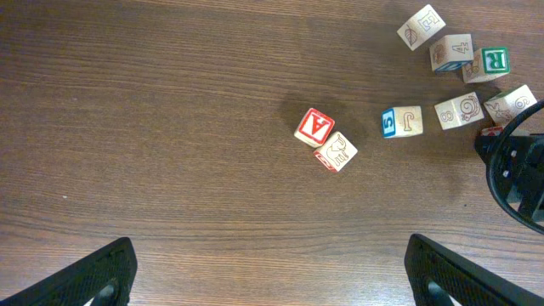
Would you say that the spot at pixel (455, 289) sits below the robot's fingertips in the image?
yes
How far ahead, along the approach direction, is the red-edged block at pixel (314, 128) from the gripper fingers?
19.8 centimeters
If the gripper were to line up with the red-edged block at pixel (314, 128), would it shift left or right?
right
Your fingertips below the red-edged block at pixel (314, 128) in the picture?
yes
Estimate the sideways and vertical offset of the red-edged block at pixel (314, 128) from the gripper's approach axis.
right by 4.4 centimeters; down by 3.0 centimeters
